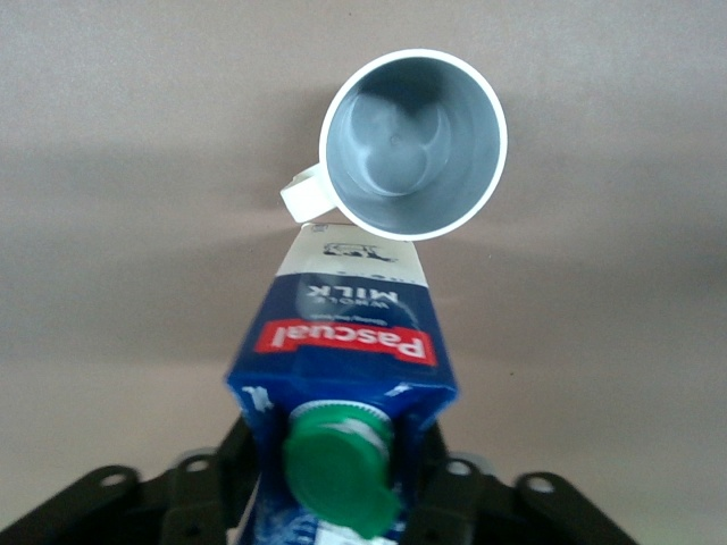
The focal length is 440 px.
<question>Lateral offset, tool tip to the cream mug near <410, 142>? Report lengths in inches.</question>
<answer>right 1.5 inches</answer>
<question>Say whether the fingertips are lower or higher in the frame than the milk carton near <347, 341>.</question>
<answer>lower</answer>
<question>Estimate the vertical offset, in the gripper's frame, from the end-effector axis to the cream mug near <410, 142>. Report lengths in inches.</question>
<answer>up 5.4 inches</answer>
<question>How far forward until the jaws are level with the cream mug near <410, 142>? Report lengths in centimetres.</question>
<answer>about 13.0 centimetres</answer>
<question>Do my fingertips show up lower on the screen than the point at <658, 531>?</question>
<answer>no</answer>
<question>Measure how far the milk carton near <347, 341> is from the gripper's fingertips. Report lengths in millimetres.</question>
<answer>about 51 millimetres</answer>
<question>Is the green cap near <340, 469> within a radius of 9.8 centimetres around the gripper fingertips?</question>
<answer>yes</answer>
